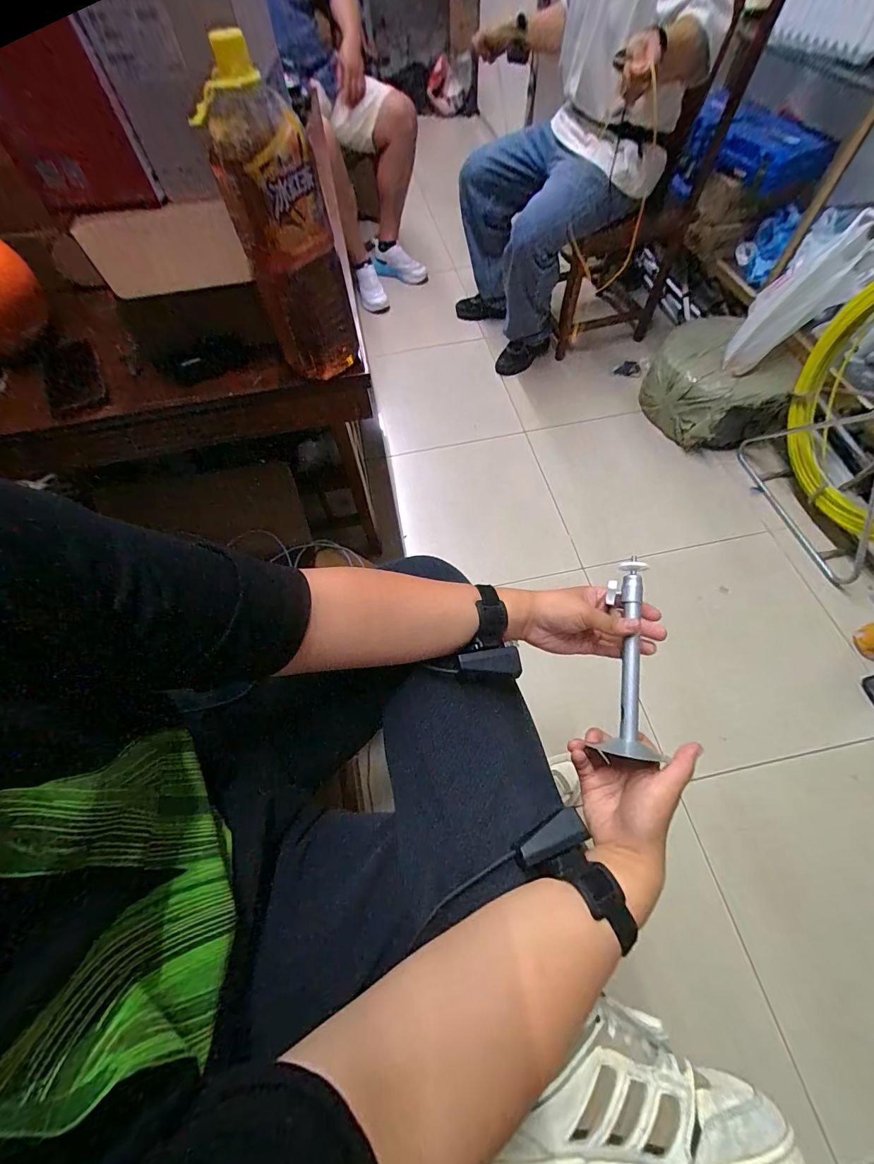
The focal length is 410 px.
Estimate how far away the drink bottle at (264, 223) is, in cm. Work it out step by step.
Opposite edges: (209, 31), (345, 372)
Real size: about 43.8 cm
Size in pixels = sqrt((345 - 209)^2 + (372 - 31)^2) = 367 px
Distance from the camera = focal length * real size / size in pixels = 410 * 43.8 / 367 = 48.9 cm
